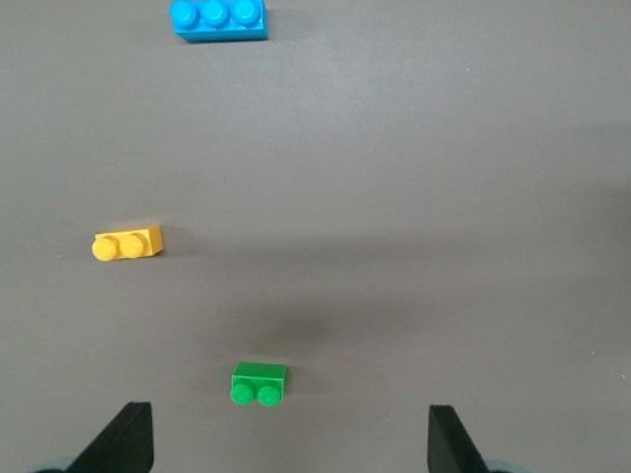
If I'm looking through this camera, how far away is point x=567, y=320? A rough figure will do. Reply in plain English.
Estimated at 23 inches.

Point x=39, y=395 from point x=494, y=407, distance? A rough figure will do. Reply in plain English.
Looks like 24 inches.

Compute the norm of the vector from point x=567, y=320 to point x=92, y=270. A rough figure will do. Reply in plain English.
23 inches or so.

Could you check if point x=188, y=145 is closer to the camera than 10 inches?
No.

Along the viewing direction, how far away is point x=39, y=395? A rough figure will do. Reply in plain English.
Close to 24 inches.

